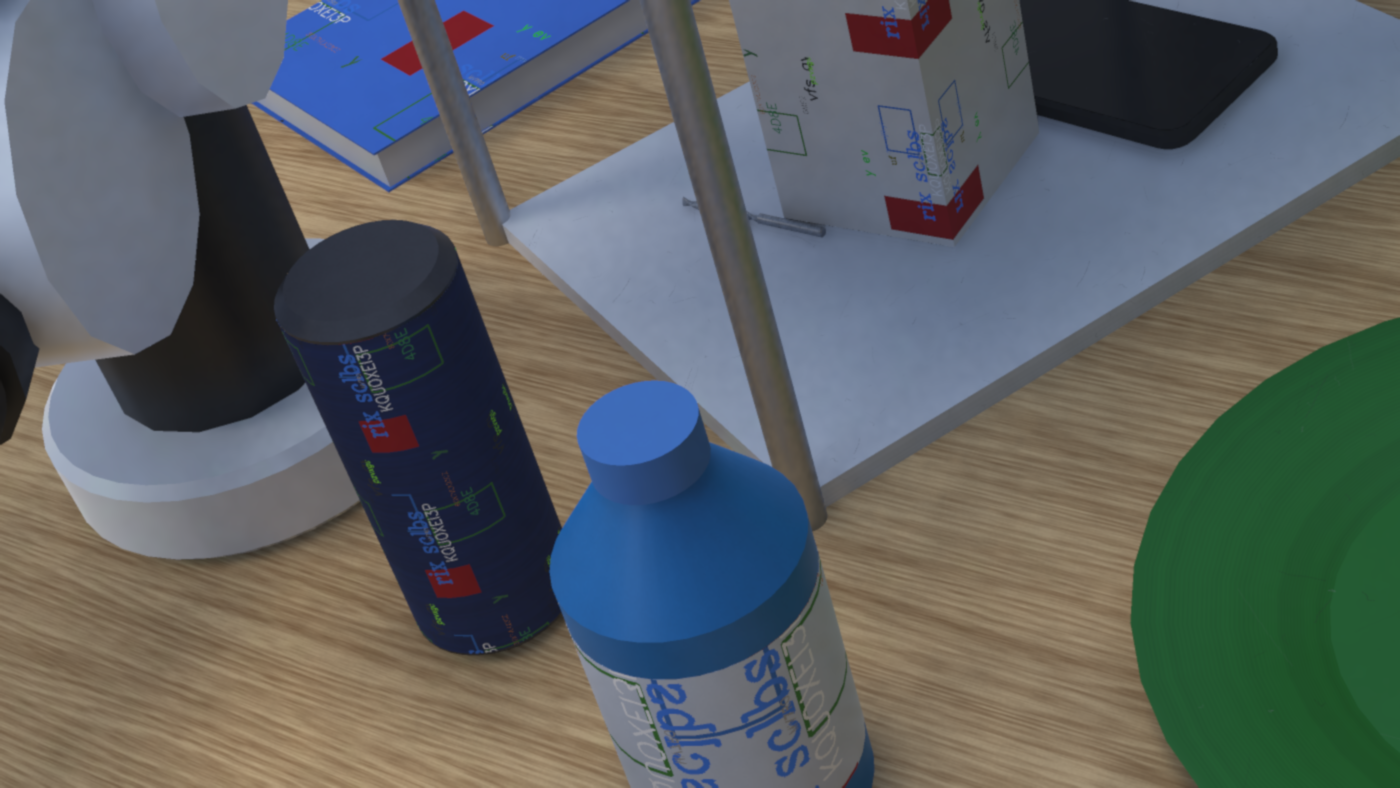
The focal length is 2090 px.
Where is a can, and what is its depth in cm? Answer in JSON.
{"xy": [426, 430], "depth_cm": 58.3}
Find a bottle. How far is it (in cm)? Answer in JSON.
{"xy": [703, 608], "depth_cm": 49.9}
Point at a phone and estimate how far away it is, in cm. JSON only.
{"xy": [1138, 67], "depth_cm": 77.4}
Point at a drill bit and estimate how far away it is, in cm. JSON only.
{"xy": [776, 222], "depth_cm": 76.2}
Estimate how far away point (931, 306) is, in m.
0.709
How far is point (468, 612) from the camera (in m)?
0.627
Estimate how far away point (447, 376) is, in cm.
57.8
